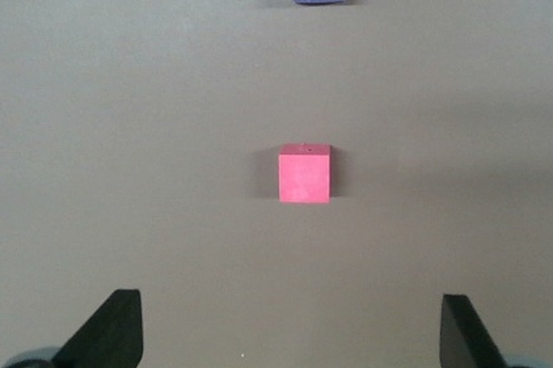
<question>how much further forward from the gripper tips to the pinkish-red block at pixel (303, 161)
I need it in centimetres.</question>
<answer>44.0 cm.</answer>
